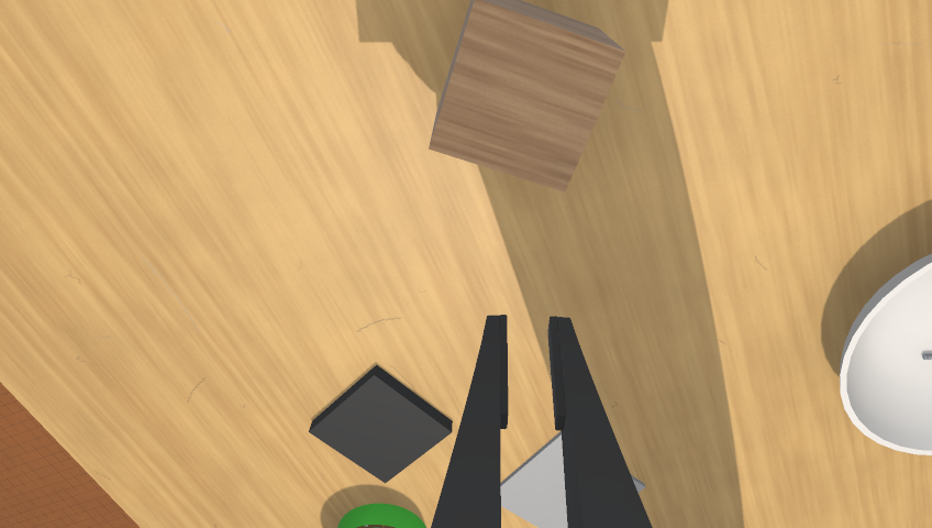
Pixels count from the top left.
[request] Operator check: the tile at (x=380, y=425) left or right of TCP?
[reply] Left.
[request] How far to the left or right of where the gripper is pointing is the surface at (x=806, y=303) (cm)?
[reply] Right by 14 cm.
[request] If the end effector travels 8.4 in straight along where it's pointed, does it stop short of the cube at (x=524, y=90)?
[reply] No.
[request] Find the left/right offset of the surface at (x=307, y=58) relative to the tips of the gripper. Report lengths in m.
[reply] Left by 0.08 m.
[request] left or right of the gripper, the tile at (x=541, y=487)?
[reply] Right.
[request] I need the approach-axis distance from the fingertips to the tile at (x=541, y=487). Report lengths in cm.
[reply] Approximately 8 cm.
